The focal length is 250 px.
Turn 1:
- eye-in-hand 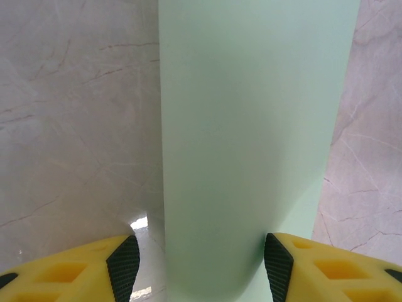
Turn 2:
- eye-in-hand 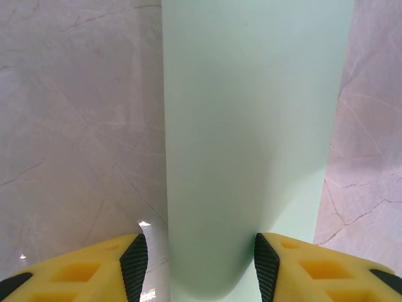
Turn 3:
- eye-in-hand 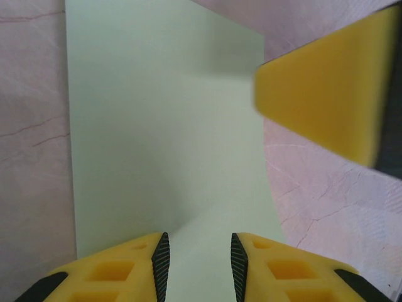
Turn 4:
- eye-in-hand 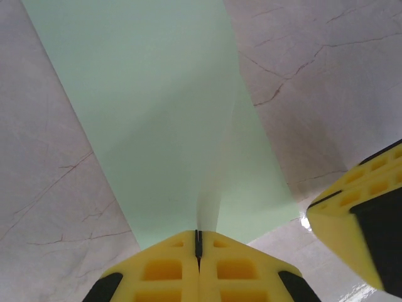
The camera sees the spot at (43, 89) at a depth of 12.9 cm.
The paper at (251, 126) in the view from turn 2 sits 9.4 cm from the camera.
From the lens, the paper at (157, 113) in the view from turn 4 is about 14.0 cm away.
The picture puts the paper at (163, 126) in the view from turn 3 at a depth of 9.3 cm.
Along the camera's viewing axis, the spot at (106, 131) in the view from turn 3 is 7.9 cm out.
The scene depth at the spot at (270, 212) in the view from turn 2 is 11.1 cm.
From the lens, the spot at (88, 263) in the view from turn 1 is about 6.8 cm away.
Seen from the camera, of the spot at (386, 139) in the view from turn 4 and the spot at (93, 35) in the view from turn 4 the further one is the spot at (386, 139) in the view from turn 4.
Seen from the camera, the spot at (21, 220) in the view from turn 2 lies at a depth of 7.3 cm.
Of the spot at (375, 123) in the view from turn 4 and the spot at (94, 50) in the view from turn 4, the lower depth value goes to the spot at (94, 50) in the view from turn 4.
